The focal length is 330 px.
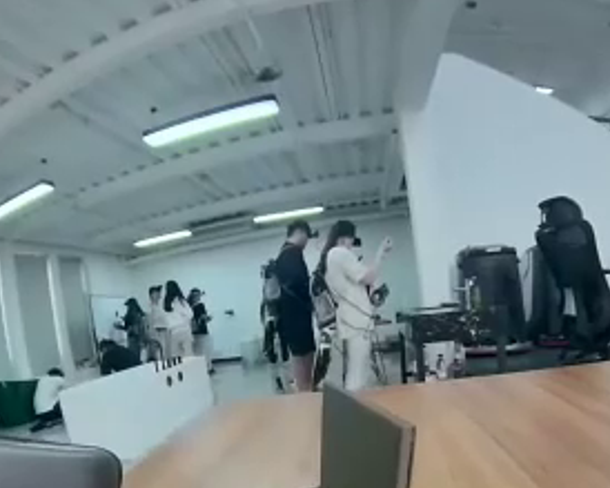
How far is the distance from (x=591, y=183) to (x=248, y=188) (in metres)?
4.265

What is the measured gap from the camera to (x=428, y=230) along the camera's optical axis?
285.3 centimetres

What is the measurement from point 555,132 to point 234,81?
338.4 centimetres

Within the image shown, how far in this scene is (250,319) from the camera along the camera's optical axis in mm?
4527

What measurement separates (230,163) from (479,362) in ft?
11.168

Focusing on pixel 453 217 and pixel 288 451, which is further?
pixel 453 217

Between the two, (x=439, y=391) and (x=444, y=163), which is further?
(x=444, y=163)

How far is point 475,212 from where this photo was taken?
3124mm

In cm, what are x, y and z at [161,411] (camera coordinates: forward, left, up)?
(252.8, 127.8, -136.3)

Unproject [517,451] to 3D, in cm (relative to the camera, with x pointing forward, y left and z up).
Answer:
(30.0, -25.7, -22.8)

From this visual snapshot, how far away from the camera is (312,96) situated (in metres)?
3.171

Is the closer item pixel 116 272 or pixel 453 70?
pixel 453 70

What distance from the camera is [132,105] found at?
2.766 m

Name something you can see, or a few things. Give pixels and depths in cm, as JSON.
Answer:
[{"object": "pen holder", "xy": [366, 453], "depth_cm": 11.8}]

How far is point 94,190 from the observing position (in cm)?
397.8

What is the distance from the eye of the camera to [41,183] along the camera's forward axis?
2.953m

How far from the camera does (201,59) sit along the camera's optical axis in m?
2.441

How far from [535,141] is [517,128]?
9.55 inches
